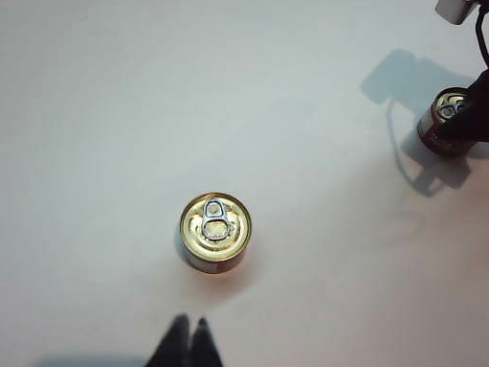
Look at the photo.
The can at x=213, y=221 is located nineteen centimetres from the end effector's fingertips.
